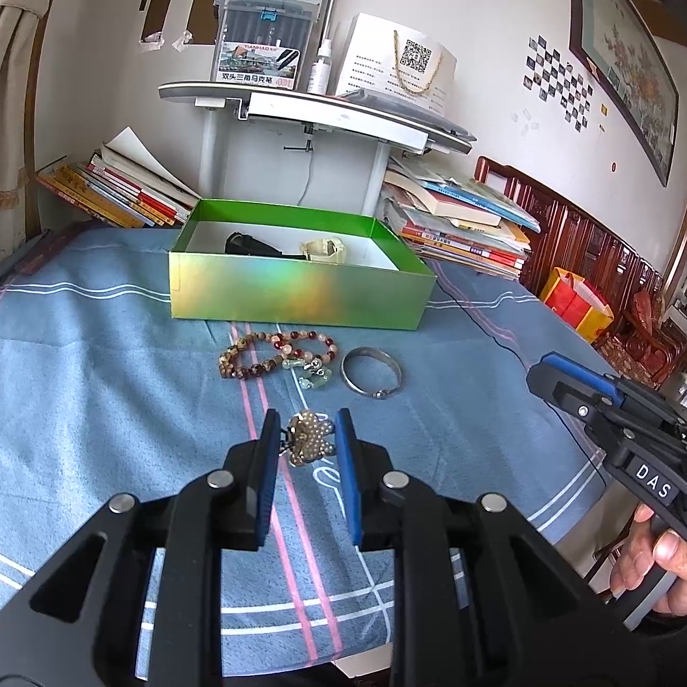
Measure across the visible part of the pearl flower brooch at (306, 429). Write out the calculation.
True size ≈ 2.2 cm
Endpoints: (306, 409), (308, 463)
Size in the image = √((308 − 306)² + (463 − 409)²) = 54 px
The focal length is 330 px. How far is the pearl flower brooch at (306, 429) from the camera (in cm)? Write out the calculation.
Distance from the camera = focal length × true size ÷ size in the image = 330 × 2.2 ÷ 54 = 13.4 cm
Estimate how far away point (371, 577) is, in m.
0.149
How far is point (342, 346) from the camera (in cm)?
32.4
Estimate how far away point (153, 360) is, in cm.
25.9
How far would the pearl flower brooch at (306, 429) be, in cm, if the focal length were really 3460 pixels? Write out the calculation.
Distance from the camera = focal length × true size ÷ size in the image = 3460 × 2.2 ÷ 54 = 141.0 cm
